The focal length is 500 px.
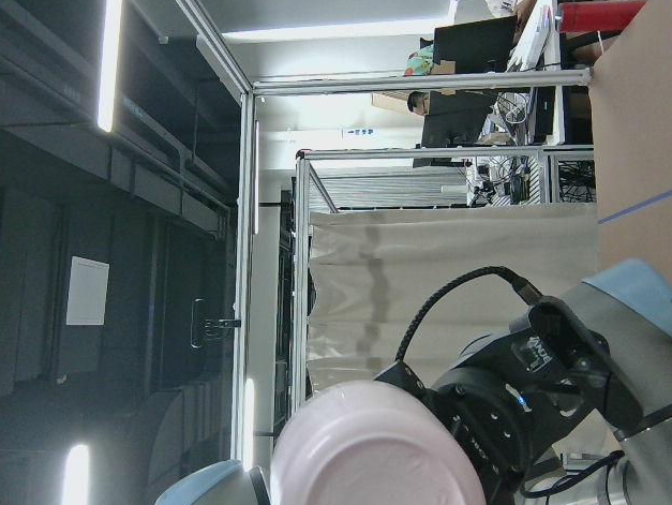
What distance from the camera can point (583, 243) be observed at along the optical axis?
5.904 feet

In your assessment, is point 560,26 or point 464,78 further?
point 464,78

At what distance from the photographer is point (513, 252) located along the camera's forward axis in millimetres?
1829

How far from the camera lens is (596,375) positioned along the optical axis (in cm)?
30.7

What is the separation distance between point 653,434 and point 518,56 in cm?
244.1

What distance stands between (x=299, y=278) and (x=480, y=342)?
61.48 inches

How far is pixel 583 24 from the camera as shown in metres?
1.153

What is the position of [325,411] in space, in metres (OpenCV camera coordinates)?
(-0.005, 0.073, 0.229)

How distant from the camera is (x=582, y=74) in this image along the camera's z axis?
1263 mm

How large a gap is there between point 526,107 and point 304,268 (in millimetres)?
1147

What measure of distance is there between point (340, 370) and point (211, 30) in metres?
1.247

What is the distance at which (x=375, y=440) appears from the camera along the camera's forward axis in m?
0.212

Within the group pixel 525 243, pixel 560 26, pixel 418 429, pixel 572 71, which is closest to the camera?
pixel 418 429

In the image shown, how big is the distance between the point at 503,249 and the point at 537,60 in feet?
2.905

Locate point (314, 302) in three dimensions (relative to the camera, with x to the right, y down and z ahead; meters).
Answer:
(-0.083, 0.194, 1.907)

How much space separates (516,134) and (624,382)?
2.080m

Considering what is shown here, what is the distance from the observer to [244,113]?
139.4 centimetres

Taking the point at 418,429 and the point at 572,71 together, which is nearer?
the point at 418,429

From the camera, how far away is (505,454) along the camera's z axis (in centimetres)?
30.9

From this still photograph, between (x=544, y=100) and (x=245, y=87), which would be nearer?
(x=245, y=87)

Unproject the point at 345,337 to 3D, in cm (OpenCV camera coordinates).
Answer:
(3.6, 32.0, 187.2)

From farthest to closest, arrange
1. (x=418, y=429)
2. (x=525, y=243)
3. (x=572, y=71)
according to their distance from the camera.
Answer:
(x=525, y=243), (x=572, y=71), (x=418, y=429)

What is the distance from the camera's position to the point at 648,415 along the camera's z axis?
31.0 cm
